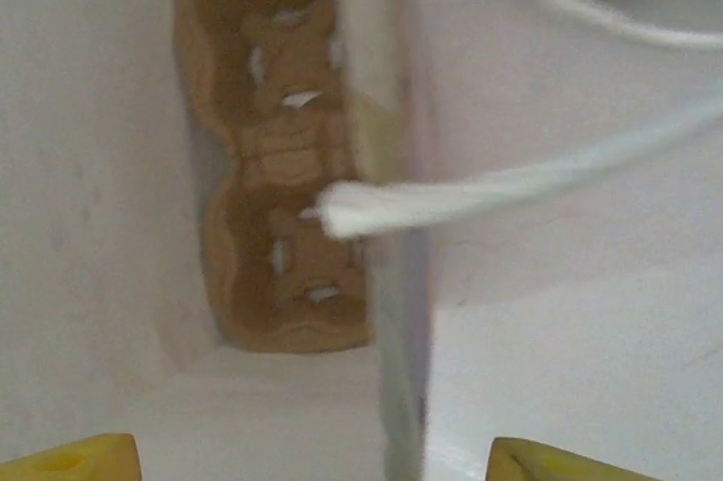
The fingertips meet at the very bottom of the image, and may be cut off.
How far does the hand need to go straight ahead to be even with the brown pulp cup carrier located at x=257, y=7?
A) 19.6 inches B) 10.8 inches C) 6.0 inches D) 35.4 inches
B

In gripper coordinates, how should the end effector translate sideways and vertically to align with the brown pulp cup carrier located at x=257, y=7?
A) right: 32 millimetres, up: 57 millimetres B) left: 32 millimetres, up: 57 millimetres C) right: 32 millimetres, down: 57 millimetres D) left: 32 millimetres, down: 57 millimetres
B

